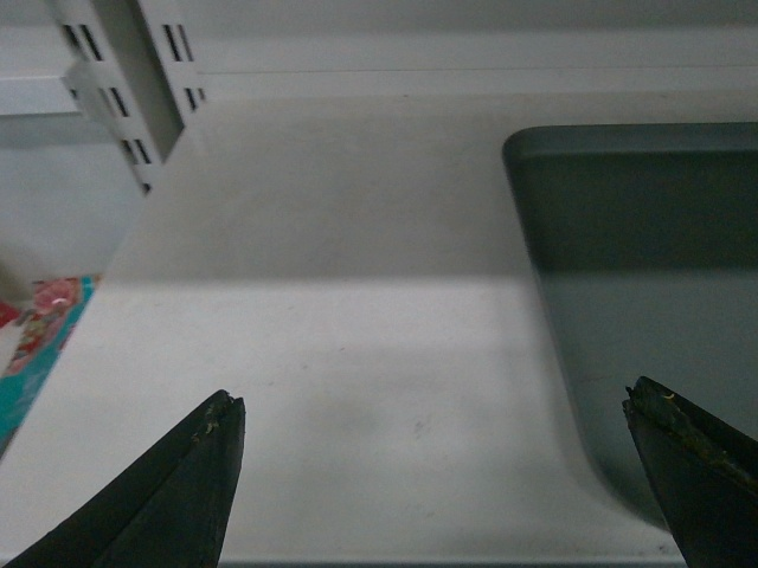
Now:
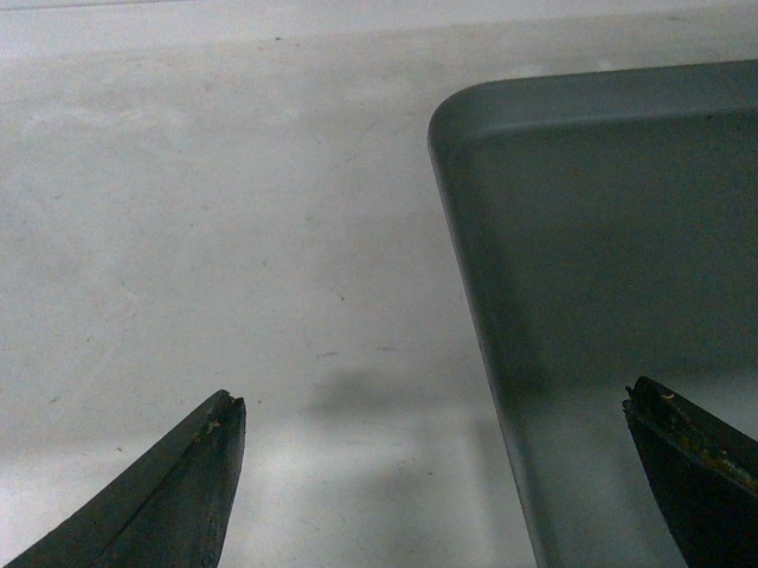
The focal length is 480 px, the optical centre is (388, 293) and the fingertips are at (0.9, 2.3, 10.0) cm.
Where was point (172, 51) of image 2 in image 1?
[343, 100]
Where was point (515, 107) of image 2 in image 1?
[553, 141]
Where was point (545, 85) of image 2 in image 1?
[573, 130]
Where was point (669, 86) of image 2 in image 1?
[654, 136]
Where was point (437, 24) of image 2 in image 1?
[507, 93]
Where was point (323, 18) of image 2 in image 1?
[434, 85]
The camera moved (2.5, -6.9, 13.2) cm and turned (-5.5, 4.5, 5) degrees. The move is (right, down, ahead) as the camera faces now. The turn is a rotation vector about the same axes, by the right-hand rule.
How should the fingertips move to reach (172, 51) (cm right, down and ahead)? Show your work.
In image 1: (343, 100)
Lens distortion: small
Without the rotation = (343, 100) rotated by (5.5, -4.5, -5) degrees = (282, 48)
Disparity in x = 282 - 172 = 110 px
Pixels from centre = 282 - 388 = -106 px
Depth = (focal length * move right - pixels from centre * move ahead) / disparity = (480 * 2.5 - (-106) * 13.2) / 110 = (1200 - (-1399.2)) / 110 = 2599.2 / 110 = 23.6 cm
Right of the camera = (x - centre x) * depth / focal length = (172 - 388) * 23.6 / 480 = -10.6 cm
Down from the camera = (y - centre y) * depth / focal length = (51 - 293) * 23.6 / 480 = -11.9 cm
From the fingertips = (right, down, depth) - fingertips = (-10.6, -11.9, 23.6) - (0.9, 2.3, 10.0) = (-11.5, -14.2, 13.6) cm
Between the fingers? no
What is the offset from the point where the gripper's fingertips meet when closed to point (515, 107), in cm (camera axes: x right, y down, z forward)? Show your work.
In image 1: (553, 141)
Lens distortion: small
Without the rotation = (553, 141) rotated by (5.5, -4.5, -5) degrees = (501, 80)
Disparity in y = 80 - 107 = -27 px
Pixels from centre = 80 - 293 = -213 px
Depth = (focal length * move down - pixels from centre * move ahead) / disparity = (480 * (-6.9) - (-213) * 13.2) / (-27) = (-3312 - (-2811.6)) / (-27) = -500.4 / (-27) = 18.5 cm
Right of the camera = (x - centre x) * depth / focal length = (515 - 388) * 18.5 / 480 = 4.9 cm
Down from the camera = (y - centre y) * depth / focal length = (107 - 293) * 18.5 / 480 = -7.2 cm
From the fingertips = (right, down, depth) - fingertips = (4.9, -7.2, 18.5) - (0.9, 2.3, 10.0) = (4.0, -9.5, 8.5) cm
Between the fingers? no
